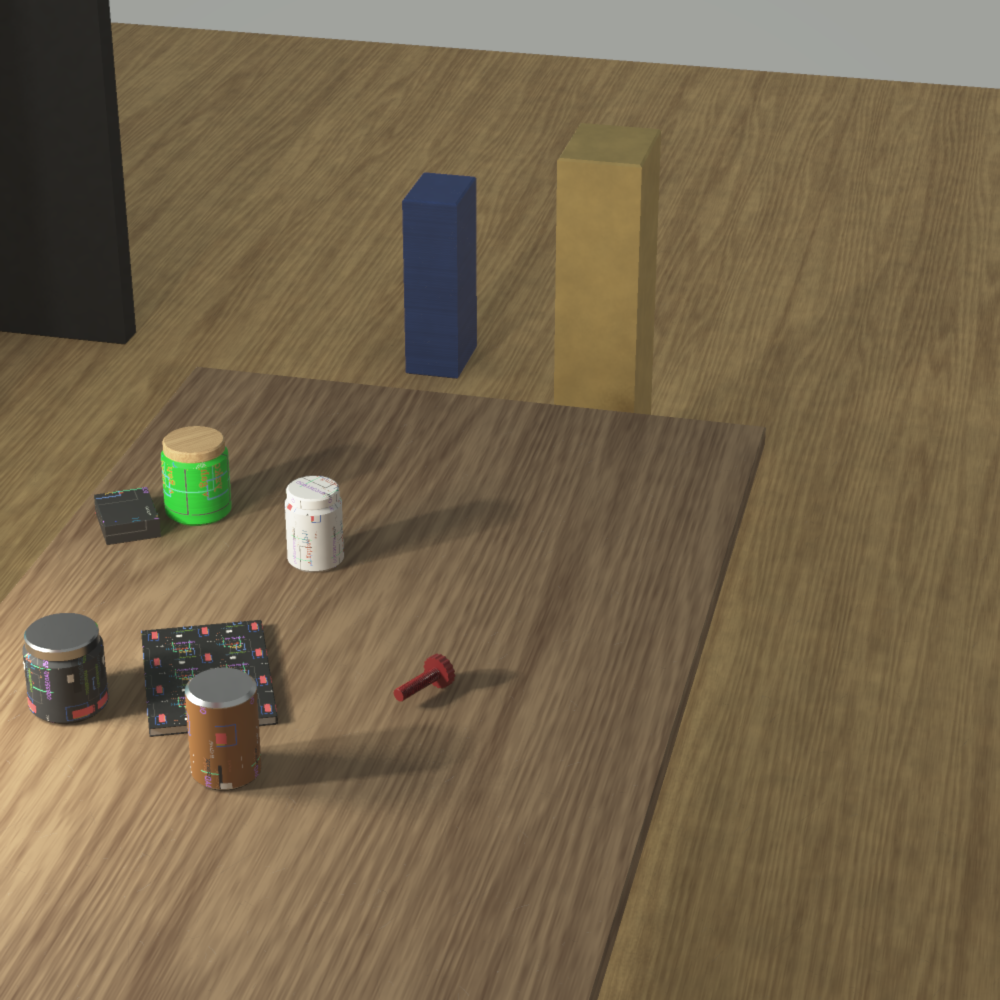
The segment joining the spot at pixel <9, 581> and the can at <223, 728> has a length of 1.98 m.
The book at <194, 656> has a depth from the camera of 2.62 m.
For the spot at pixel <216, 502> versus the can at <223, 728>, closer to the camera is the can at <223, 728>.
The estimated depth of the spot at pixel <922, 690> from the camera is 3.94 m.
